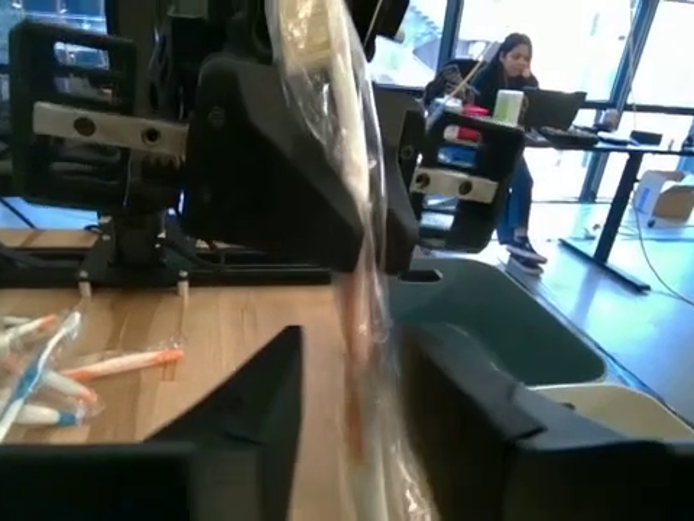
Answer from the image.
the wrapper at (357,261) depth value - 4.1 in
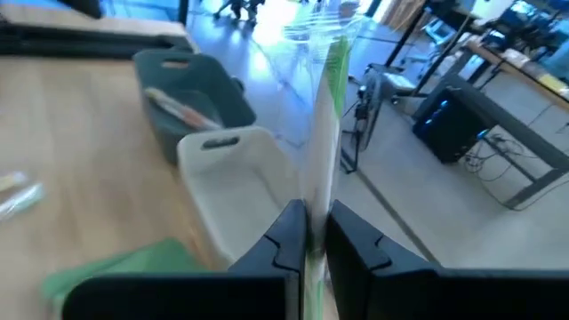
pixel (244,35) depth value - 113.8 in
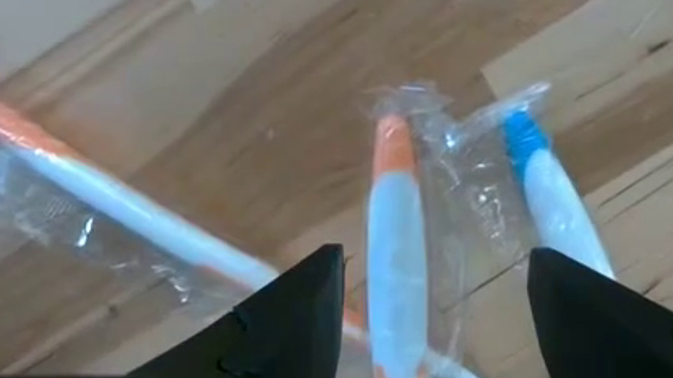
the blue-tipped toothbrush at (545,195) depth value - 4.9 in
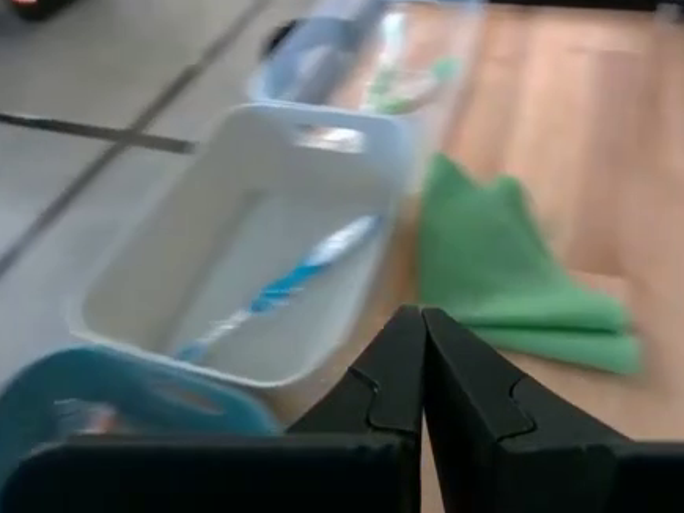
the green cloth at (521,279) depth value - 12.6 in
